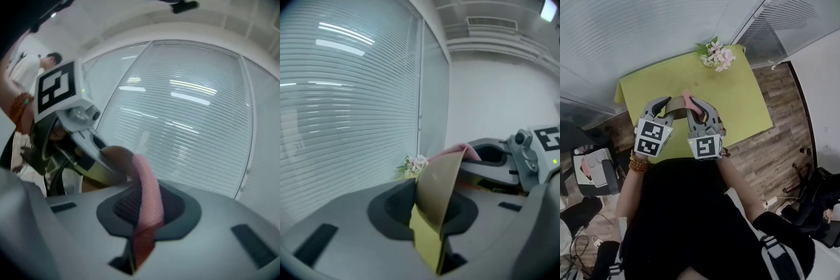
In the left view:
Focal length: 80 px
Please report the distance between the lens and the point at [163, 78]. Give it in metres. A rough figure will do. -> The camera is 0.49 metres from the point at [163, 78].
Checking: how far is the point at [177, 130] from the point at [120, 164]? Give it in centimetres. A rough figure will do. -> Around 38 centimetres, point to point.
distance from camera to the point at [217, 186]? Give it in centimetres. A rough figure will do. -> 28 centimetres.
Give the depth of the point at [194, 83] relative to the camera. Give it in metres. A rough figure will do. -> 0.40 metres, roughly.
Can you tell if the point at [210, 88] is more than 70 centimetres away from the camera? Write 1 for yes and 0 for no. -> 0
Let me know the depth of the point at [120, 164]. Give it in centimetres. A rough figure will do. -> Roughly 13 centimetres from the viewpoint.
